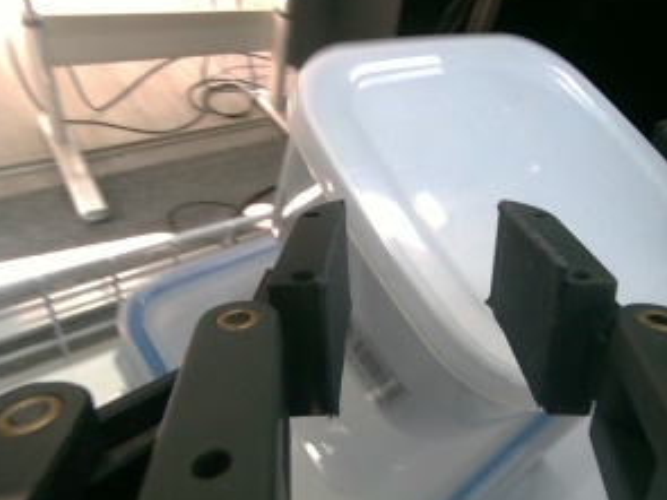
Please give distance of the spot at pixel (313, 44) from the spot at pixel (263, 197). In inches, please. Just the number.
25.2
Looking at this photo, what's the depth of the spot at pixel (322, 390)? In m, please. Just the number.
0.087
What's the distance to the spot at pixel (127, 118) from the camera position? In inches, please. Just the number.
71.2
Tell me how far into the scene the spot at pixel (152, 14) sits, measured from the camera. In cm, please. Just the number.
151.4
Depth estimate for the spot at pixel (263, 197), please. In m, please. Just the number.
1.653
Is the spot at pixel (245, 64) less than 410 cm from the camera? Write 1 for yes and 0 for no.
1
